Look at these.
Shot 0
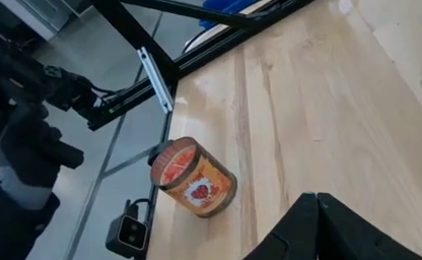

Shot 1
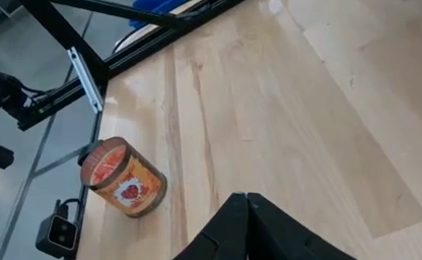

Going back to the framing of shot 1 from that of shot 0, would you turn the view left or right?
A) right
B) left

A)

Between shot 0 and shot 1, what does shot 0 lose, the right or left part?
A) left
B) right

B)

